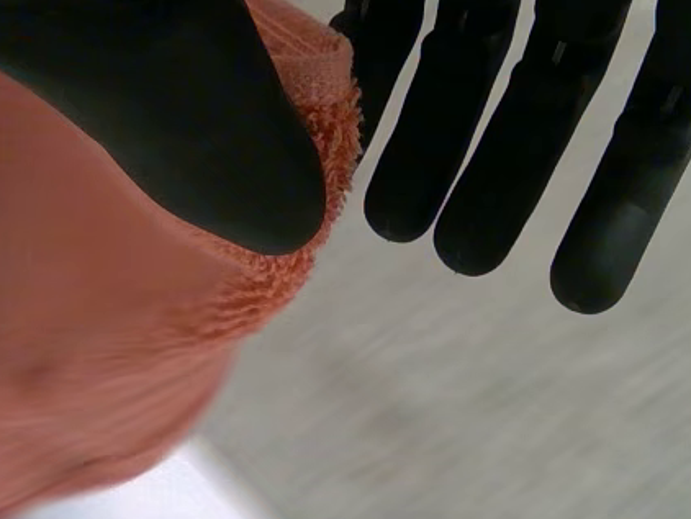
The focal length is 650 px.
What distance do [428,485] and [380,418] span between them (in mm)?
76

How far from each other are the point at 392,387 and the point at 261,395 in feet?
0.416

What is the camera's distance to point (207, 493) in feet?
1.843

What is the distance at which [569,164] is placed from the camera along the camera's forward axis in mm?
566

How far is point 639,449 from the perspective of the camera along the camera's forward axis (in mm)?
548

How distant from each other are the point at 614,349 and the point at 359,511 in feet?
0.918

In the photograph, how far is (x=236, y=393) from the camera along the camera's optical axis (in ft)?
2.052

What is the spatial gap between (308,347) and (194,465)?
0.147m

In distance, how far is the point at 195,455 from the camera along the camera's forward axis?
0.596 m

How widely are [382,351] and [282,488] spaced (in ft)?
0.544

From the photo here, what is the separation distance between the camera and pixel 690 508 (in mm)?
538

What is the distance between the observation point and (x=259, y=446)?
0.620 m

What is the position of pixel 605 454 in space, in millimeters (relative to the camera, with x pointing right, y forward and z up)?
(233, 554, -175)

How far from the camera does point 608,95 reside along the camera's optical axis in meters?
0.561

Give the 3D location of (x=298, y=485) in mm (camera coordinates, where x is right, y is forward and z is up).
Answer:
(-44, 611, -216)

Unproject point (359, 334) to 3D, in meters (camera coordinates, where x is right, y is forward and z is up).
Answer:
(0.014, 0.602, -0.071)

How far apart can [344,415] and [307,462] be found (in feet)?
0.196

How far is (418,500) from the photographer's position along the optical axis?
23.15 inches
